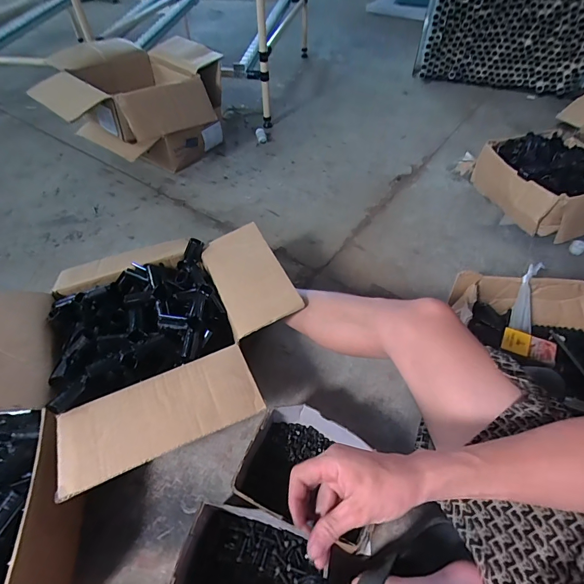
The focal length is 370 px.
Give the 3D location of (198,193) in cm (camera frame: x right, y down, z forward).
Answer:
(-29.3, -30.9, 115.0)

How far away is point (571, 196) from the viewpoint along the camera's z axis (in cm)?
95.9

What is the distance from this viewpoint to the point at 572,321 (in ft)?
2.607

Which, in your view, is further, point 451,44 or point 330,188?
point 451,44

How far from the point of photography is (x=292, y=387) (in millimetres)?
744

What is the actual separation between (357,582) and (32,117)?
1.835 m

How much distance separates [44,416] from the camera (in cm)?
56.9

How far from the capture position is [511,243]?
103.0 cm

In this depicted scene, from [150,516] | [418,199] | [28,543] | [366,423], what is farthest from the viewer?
[418,199]

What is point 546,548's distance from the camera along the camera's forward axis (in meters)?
0.373

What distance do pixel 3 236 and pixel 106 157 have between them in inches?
17.26

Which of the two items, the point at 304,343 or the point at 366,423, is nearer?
the point at 366,423

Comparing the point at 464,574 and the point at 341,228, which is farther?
the point at 341,228

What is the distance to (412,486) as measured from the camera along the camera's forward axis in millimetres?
342

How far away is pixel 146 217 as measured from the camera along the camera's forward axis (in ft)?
3.573

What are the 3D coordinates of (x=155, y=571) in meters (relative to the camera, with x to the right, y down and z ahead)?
(-0.207, 0.423, 0.555)

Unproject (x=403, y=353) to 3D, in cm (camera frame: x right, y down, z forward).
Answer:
(16.7, 9.1, 54.6)

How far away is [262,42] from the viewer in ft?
3.814

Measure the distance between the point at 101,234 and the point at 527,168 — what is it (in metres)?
1.215

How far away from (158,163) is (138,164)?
0.076 metres

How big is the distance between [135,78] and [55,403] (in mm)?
1109

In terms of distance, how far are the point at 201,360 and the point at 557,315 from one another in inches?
29.68

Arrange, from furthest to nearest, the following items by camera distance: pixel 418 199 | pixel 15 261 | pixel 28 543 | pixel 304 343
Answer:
pixel 418 199 → pixel 15 261 → pixel 304 343 → pixel 28 543
